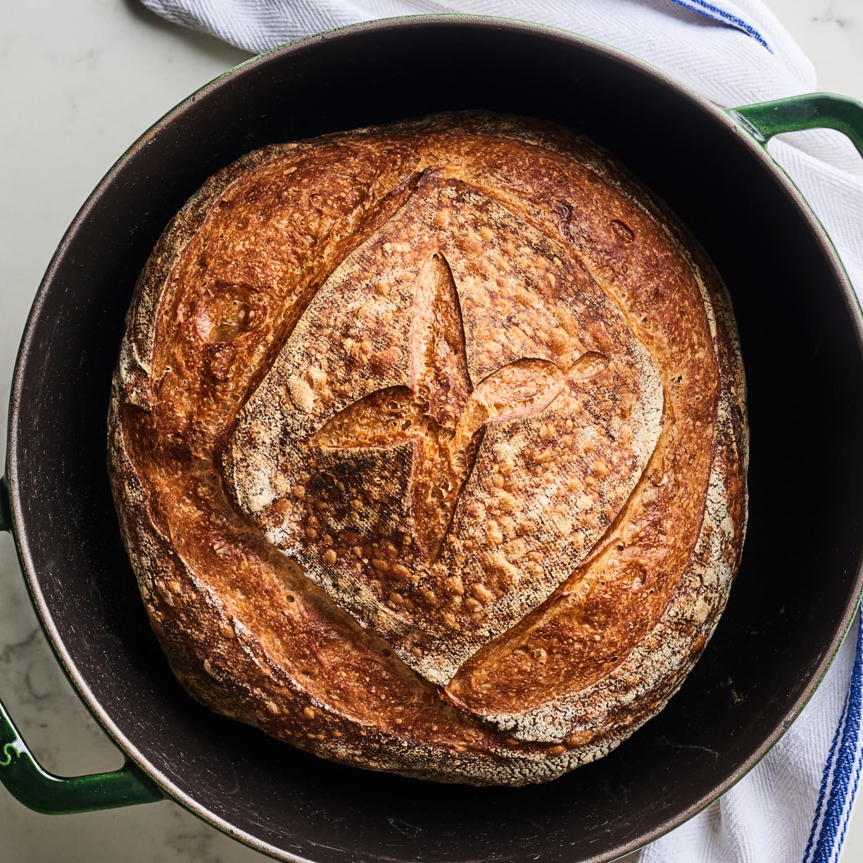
**Question:** I need the width of the round sourdough loaf at (x=430, y=449).
**Answer:** Roughly 9.1 inches.

